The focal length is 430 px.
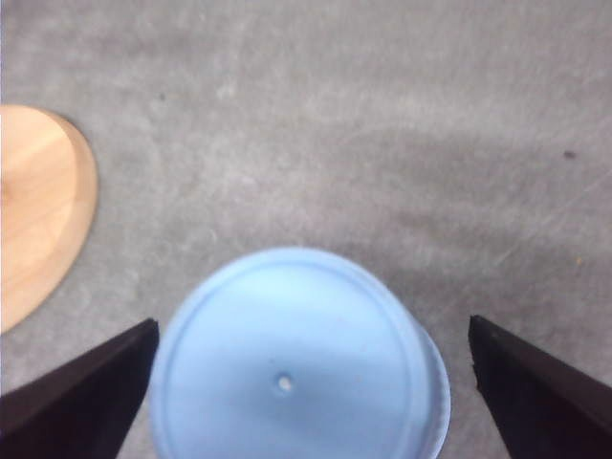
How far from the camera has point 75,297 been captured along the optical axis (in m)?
0.22

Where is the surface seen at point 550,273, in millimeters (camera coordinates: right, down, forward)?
(102, 20, 188)

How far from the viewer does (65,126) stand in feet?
0.84

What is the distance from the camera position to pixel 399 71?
241 millimetres

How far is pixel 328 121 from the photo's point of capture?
0.24 meters

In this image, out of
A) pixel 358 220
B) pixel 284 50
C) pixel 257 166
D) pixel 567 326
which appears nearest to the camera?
pixel 567 326

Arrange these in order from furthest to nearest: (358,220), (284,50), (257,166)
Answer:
(284,50) > (257,166) > (358,220)

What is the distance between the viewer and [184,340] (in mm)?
92

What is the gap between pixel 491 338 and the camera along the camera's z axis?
0.11 metres

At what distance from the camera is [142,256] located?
22.5 cm

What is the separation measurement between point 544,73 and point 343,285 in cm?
19.9

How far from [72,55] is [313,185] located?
19.8 centimetres

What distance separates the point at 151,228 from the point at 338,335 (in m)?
0.17

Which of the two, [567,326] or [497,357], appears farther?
[567,326]

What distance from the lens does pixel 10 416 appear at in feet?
0.24

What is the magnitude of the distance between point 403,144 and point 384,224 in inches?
1.78

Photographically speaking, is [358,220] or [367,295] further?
[358,220]

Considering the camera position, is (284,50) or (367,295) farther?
(284,50)

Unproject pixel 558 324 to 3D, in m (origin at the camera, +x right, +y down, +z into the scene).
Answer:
(0.101, 0.040, 0.180)

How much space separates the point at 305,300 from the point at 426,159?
150 millimetres

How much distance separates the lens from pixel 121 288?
0.22 metres

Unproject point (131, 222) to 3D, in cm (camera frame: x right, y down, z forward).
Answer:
(-9.9, -0.3, 23.4)

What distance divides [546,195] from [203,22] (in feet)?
0.75
